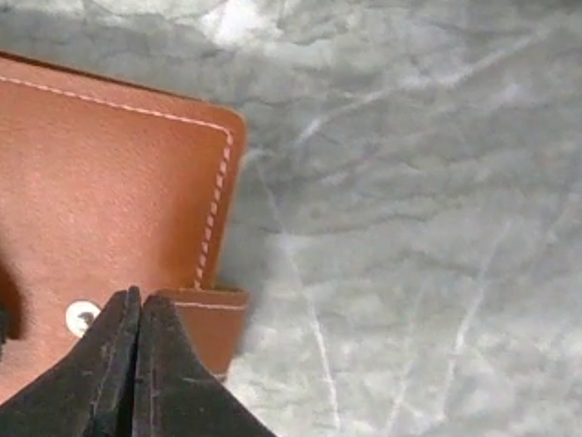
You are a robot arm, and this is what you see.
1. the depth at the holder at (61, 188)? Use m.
0.163 m
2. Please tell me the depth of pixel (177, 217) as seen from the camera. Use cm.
16.4 cm
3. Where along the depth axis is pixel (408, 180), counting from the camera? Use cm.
18.0 cm
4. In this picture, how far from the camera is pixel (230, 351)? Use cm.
18.2 cm
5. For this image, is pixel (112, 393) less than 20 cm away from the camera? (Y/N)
Y
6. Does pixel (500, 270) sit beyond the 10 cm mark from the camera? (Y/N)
Y
